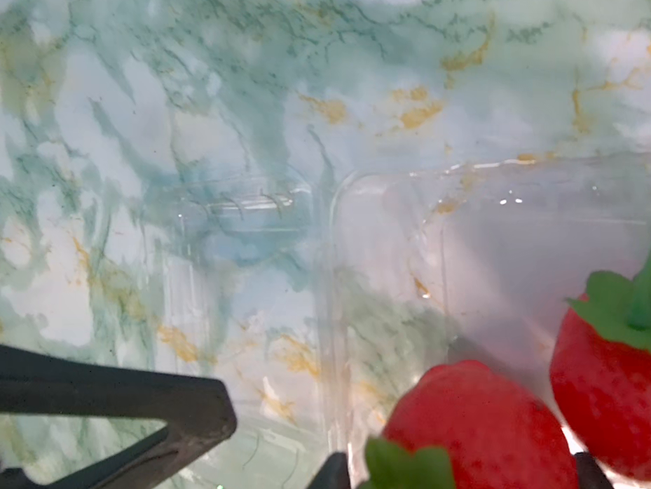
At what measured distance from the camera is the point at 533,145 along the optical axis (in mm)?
114

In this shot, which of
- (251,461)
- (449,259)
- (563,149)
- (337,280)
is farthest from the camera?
(251,461)

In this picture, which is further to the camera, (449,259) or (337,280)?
(337,280)

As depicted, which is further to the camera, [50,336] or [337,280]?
[50,336]

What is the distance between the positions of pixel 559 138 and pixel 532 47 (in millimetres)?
24

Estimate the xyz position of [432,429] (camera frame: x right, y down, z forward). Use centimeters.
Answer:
(2.1, 3.3, 9.0)

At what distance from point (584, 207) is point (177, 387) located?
0.111m

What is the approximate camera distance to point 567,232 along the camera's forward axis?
0.362 feet

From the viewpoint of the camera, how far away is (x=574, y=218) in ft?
0.358

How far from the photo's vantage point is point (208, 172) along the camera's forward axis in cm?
19.3

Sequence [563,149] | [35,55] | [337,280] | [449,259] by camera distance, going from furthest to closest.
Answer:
[35,55], [337,280], [449,259], [563,149]

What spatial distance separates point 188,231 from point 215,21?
7.5cm

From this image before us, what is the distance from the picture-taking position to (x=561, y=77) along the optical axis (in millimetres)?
107

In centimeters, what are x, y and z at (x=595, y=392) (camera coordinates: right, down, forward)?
(5.6, 2.9, 8.8)

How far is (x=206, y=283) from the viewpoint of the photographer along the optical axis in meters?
0.199

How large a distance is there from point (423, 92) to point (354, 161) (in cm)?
3.1

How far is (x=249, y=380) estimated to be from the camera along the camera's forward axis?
189 millimetres

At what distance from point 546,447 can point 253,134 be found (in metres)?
0.135

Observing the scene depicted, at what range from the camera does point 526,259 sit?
11.8cm

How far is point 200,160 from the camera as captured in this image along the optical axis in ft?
0.637

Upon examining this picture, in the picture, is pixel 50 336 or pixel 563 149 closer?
pixel 563 149

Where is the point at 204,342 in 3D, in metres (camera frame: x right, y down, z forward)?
(-0.043, 0.035, 0.203)

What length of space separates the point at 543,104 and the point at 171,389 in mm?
116
